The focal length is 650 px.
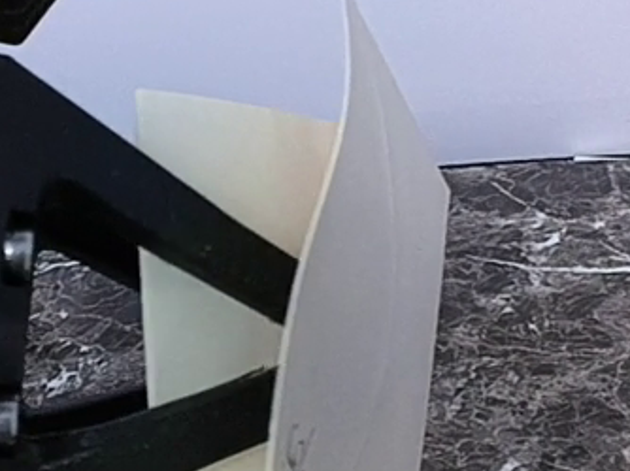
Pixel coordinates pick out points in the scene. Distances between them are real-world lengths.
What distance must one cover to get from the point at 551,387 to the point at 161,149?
0.28 metres

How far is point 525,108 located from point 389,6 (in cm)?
13.8

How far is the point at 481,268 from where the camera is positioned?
41.8 centimetres

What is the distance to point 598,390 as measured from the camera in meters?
0.31

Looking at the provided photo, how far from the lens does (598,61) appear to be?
46.7 centimetres

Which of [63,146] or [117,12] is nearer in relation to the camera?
[63,146]

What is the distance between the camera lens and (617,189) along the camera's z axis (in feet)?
1.45

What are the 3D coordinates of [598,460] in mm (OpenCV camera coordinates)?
(140, 106, 281)

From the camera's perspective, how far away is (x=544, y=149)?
52.8cm

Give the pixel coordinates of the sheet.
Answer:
[378,309]

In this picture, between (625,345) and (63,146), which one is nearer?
(63,146)

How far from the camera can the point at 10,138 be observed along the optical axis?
0.242ft

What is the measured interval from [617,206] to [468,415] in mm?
204

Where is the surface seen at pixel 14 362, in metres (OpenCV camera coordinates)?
(-0.038, 0.016, 0.074)

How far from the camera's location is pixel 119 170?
3.38 inches

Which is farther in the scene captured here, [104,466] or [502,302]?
[502,302]

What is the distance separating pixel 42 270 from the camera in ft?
1.94

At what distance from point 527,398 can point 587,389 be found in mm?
34
